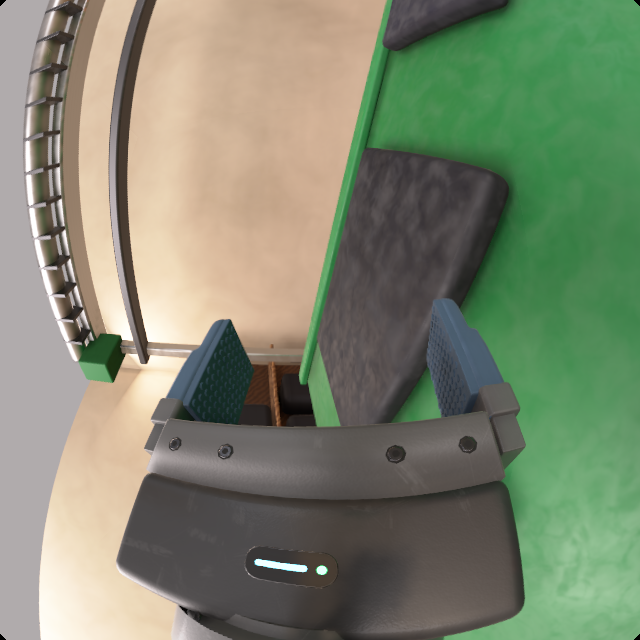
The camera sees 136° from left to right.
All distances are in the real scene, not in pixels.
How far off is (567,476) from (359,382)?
0.376m

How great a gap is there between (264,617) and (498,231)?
34.1 centimetres

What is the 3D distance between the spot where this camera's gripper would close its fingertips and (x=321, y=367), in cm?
79.5

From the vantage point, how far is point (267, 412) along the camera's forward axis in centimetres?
159.7

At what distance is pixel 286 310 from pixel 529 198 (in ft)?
6.261

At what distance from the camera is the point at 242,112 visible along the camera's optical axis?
1.166 m

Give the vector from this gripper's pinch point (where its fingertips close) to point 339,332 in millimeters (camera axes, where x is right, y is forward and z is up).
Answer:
(38, 473, -18)

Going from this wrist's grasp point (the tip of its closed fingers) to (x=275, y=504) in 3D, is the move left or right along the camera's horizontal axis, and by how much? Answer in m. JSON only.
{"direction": "left", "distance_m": 0.016}

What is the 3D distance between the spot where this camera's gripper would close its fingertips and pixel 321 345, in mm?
614

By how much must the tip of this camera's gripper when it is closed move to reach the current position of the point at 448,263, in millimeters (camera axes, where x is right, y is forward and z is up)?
(135, 139, 72)

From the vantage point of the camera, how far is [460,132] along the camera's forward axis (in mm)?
281

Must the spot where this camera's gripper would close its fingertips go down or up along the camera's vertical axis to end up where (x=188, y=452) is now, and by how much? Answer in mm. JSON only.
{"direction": "down", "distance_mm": 27}

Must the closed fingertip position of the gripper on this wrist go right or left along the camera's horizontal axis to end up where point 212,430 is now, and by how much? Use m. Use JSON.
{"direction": "left", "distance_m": 0.037}

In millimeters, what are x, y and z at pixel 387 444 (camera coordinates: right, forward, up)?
(16, 58, -29)

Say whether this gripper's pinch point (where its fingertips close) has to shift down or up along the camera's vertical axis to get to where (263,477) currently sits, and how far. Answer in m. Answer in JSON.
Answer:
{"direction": "down", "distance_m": 0.028}

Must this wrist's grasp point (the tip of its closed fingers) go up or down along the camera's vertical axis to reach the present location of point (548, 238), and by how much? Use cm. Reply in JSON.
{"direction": "up", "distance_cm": 8.7}

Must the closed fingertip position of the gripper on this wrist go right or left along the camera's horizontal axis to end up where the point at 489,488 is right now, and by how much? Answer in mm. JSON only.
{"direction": "right", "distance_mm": 30}

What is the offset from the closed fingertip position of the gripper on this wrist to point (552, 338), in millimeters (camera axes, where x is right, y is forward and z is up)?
(205, 50, -7)

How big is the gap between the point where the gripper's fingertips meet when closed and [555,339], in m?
0.212

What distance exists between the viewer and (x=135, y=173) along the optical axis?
3.979 ft
